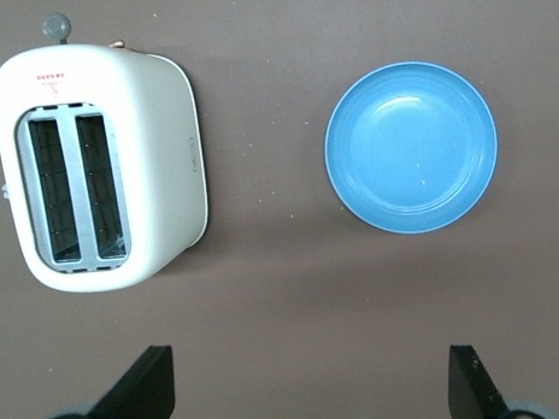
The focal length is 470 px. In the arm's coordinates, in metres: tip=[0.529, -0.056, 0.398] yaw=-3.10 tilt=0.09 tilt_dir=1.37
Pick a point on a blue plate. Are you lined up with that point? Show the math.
Blue plate: pixel (412, 131)
Going straight down, the gripper lands at: (341, 171)
Error right in the picture ≈ 0.085 m
Error up in the picture ≈ 0.045 m
Picture right, in the arm's axes = (cos(yaw), sin(yaw)) = (cos(-3.10), sin(-3.10)) = (-0.999, -0.042)
Picture up, in the arm's axes = (-sin(yaw), cos(yaw)) = (0.042, -0.999)
Move = error right * picture right + error up * picture up = 0.085 * (-0.999, -0.042) + 0.045 * (0.042, -0.999) = (-0.083, -0.049) m
Target = tip + move = (0.529, -0.056) + (-0.083, -0.049) = (0.446, -0.105) m
Distance to move = sqrt((-0.083)^2 + (-0.049)^2) = 0.096 m
Lined up (within 0.02 m)? 0.096 >= 0.02, so no
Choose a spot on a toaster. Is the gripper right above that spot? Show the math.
Toaster: pixel (99, 125)
Going straight down, the gripper lands at: (341, 171)
Error right in the picture ≈ -0.214 m
Error up in the picture ≈ 0.067 m
Picture right, in the arm's axes = (cos(yaw), sin(yaw)) = (cos(-3.10), sin(-3.10)) = (-0.999, -0.042)
Picture up, in the arm's axes = (-sin(yaw), cos(yaw)) = (0.042, -0.999)
Move = error right * picture right + error up * picture up = -0.214 * (-0.999, -0.042) + 0.067 * (0.042, -0.999) = (0.217, -0.058) m
Target = tip + move = (0.529, -0.056) + (0.217, -0.058) = (0.746, -0.114) m
Distance to move = sqrt(0.217^2 + (-0.058)^2) = 0.225 m
Lined up (within 0.02 m)? 0.225 >= 0.02, so no
